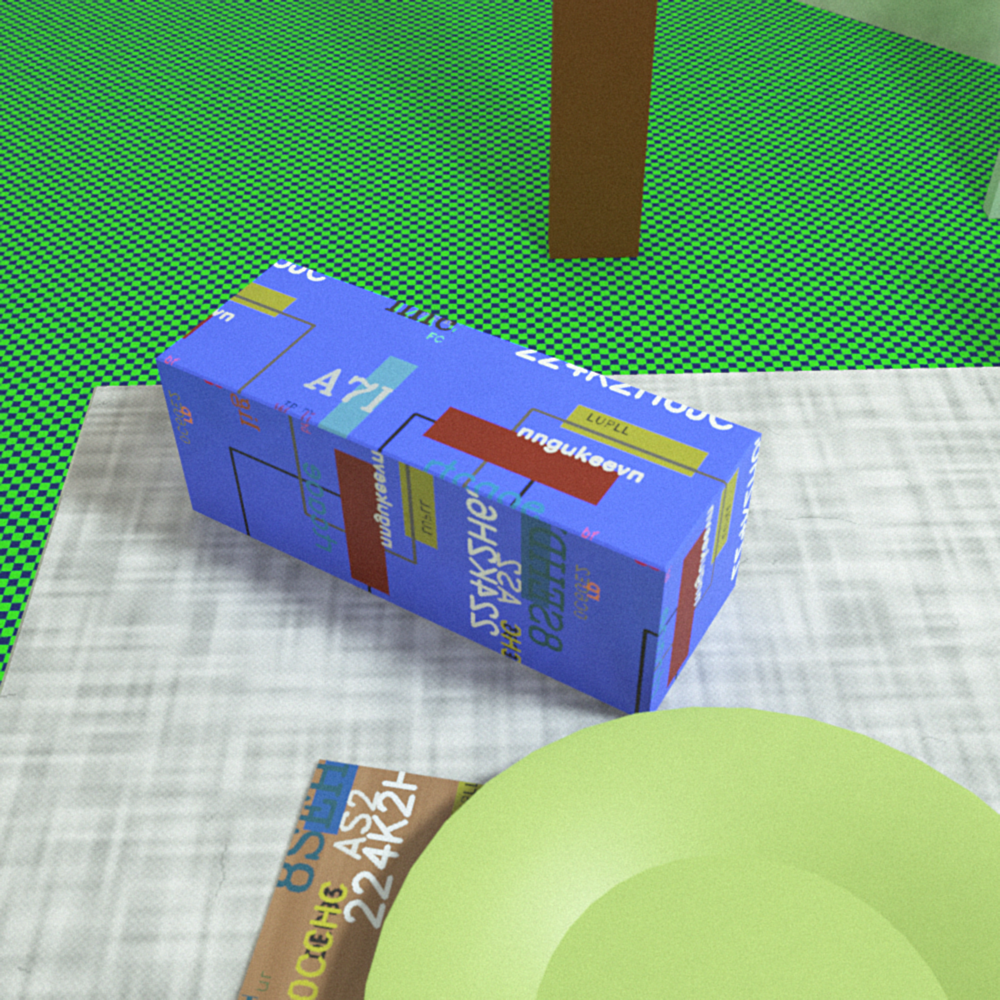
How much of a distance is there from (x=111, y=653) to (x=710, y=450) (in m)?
0.21

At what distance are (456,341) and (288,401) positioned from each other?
0.06m

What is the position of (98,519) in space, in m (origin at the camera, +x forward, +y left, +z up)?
(0.479, 0.148, -0.007)

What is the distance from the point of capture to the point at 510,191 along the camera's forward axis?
2369 mm

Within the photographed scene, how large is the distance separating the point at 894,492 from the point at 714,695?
12.1 cm

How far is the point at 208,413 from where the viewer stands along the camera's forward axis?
43.5 centimetres

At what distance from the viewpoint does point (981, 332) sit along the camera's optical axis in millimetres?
2055

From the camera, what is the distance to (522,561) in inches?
15.47

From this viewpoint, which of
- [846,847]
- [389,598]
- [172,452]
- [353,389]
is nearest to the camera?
[846,847]

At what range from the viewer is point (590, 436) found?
0.40 metres

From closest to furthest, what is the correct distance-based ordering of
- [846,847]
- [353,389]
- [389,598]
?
1. [846,847]
2. [353,389]
3. [389,598]

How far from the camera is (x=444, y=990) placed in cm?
33.5

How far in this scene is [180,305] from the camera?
2.13 m

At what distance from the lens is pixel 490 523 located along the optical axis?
1.279 ft

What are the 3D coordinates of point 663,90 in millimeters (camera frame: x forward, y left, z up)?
(2637, -332, 832)

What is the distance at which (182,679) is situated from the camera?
0.43 metres

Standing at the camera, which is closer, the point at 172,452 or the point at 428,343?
the point at 428,343

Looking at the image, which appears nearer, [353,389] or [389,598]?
[353,389]

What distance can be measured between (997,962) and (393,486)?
0.22m

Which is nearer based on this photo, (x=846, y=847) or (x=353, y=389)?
(x=846, y=847)

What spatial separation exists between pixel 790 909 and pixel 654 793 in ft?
0.16

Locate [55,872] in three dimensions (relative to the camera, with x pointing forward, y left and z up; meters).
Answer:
(0.376, 0.129, -0.108)

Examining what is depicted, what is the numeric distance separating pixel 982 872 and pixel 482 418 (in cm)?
19.5
